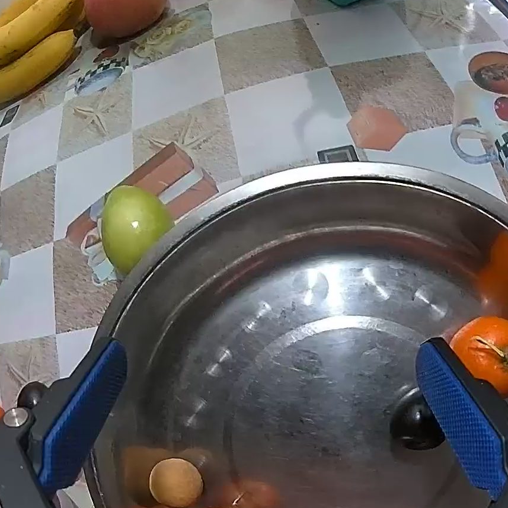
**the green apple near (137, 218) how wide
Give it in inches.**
about 1.4 inches

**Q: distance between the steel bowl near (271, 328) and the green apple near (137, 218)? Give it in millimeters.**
about 82 millimeters

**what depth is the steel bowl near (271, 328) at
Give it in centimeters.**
about 16.8 centimeters

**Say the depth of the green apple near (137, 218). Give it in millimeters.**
about 163 millimeters

